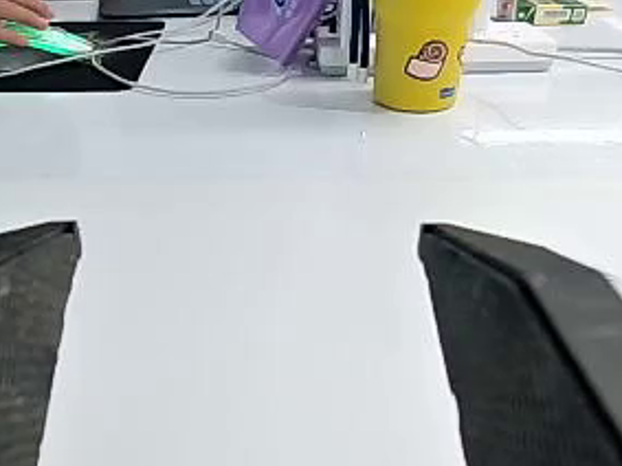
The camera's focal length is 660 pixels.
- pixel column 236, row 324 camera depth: 29 cm
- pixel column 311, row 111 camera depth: 54 cm
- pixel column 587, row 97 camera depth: 58 cm
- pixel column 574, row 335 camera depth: 7 cm
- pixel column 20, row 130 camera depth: 48 cm
